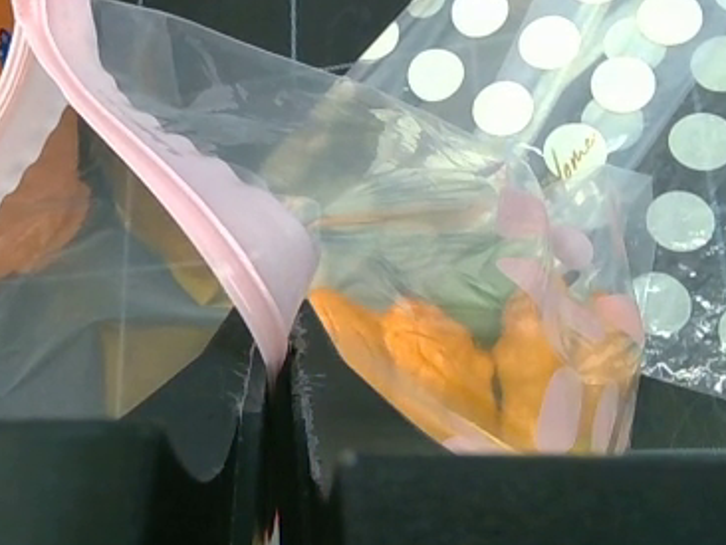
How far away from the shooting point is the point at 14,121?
14.3cm

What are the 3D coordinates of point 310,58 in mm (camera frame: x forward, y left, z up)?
(450, 31, 126)

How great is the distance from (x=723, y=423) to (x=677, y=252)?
0.077 meters

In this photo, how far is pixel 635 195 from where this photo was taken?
0.382 metres

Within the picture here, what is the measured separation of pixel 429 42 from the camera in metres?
0.415

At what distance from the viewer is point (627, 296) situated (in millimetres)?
365

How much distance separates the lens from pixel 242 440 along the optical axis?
0.080 metres

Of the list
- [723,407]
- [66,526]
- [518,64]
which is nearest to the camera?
[66,526]

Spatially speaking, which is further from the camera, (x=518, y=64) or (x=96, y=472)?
(x=518, y=64)

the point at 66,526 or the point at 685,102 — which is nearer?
the point at 66,526

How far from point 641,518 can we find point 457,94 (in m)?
0.388

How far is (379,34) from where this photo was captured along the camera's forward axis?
1.444ft

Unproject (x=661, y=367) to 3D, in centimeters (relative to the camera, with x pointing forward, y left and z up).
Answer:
(36.5, -13.3, -4.2)

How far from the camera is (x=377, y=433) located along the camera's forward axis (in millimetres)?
85

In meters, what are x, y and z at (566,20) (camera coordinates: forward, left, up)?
(0.401, -0.103, 0.129)

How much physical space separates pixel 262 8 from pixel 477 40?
0.139 m

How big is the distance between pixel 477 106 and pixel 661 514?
384mm

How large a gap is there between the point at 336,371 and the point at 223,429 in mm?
25

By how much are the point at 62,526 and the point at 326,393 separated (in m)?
0.065

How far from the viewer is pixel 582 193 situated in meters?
0.384

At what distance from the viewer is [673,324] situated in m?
0.368

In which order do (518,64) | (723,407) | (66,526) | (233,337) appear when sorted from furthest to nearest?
1. (518,64)
2. (723,407)
3. (233,337)
4. (66,526)

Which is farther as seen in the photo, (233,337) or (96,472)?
(233,337)
